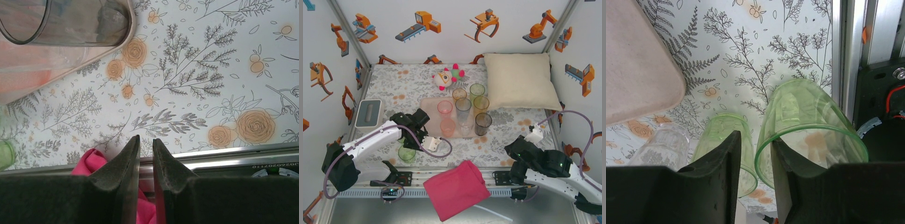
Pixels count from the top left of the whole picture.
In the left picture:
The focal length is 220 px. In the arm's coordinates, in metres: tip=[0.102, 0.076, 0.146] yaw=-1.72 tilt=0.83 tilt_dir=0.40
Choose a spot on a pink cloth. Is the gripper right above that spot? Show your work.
Pink cloth: at (89, 163)
Going straight down, the gripper lands at: (203, 112)
Offset right in the picture ~ -0.151 m
Offset up in the picture ~ -0.082 m
Picture right, in the arm's axes = (cos(yaw), sin(yaw)) = (cos(-1.72), sin(-1.72)) = (-0.149, -0.989)
Picture up, in the arm's axes = (-sin(yaw), cos(yaw)) = (0.989, -0.149)
Move = offset right * picture right + offset up * picture up = -0.151 * (-0.149, -0.989) + (-0.082) * (0.989, -0.149) = (-0.059, 0.162) m
New position = tip + move = (0.102, 0.076) + (-0.059, 0.162) = (0.043, 0.238) m
Length of the move = sqrt((-0.059)**2 + 0.162**2) = 0.172 m
Lined up (within 0.02 m)? 0.172 >= 0.02, so no
